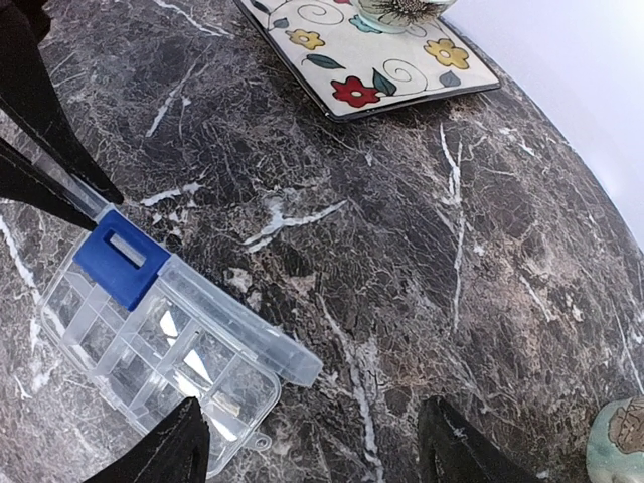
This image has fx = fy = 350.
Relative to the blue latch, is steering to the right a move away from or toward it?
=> Away from.
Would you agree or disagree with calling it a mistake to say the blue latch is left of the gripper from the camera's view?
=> Disagree.
